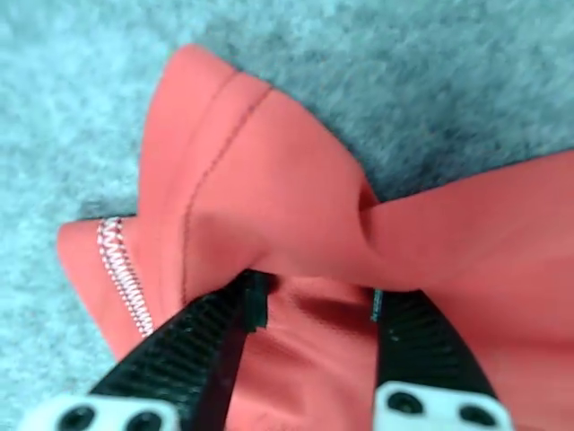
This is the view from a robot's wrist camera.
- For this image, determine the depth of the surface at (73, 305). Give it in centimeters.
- That's 11.9cm.
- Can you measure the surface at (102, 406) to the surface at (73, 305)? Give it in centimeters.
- I get 5.2cm.
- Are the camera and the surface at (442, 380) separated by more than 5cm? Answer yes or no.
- yes
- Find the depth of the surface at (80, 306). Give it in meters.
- About 0.119m.
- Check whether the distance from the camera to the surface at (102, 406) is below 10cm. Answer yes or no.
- yes
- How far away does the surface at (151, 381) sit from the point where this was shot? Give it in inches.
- Somewhere near 3.3in.
